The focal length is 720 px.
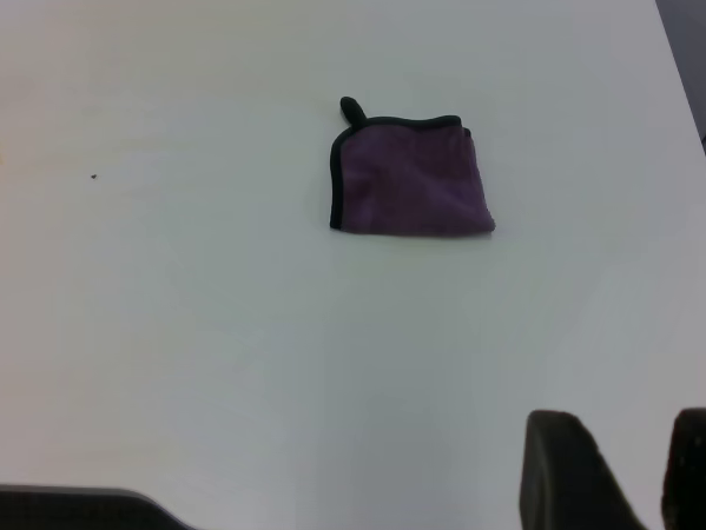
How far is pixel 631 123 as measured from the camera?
2.093 ft

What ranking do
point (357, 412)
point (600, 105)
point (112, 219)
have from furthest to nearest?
point (600, 105)
point (112, 219)
point (357, 412)

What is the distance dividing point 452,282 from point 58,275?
294mm

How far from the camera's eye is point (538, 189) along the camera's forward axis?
597 millimetres

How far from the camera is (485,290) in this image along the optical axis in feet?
1.79

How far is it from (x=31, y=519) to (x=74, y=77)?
0.37m

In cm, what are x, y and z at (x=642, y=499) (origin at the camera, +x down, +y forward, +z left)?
(15.4, 47.7, -19.0)

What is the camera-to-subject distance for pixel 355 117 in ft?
2.00

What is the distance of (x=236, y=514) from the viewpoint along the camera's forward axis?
457 mm

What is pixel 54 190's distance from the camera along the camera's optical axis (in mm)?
565

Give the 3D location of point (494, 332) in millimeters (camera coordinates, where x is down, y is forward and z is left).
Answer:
(50, 530, -104)

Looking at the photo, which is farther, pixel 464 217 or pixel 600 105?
pixel 600 105

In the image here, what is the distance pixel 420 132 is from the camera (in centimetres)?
59.7

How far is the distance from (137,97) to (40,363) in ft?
0.81

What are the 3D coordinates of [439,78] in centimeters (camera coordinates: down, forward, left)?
(-16.8, 64.9, -7.7)

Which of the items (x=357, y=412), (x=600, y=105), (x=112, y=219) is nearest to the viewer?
(x=357, y=412)

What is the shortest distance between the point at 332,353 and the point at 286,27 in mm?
328

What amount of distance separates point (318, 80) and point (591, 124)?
242mm

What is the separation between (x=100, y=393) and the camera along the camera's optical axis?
0.49 m

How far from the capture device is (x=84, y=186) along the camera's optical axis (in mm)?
568

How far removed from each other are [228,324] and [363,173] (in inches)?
6.42

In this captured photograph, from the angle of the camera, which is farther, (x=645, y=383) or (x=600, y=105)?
(x=600, y=105)
